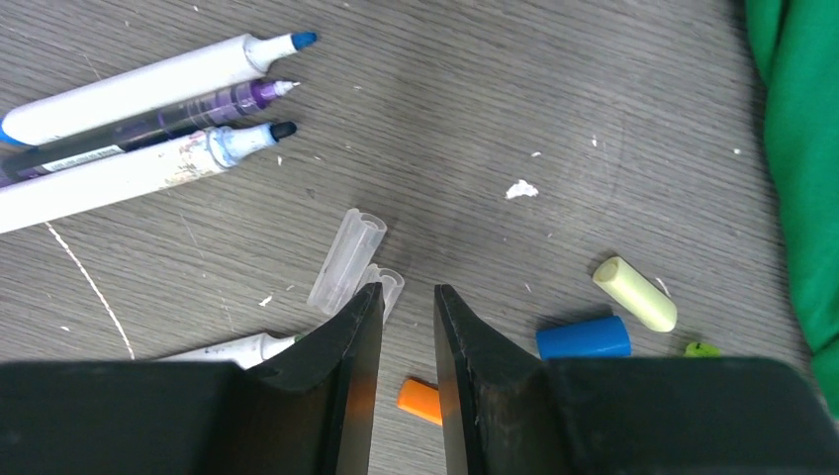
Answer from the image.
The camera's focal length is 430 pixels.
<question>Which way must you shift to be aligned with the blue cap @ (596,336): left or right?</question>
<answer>For the blue cap @ (596,336), it's right.</answer>
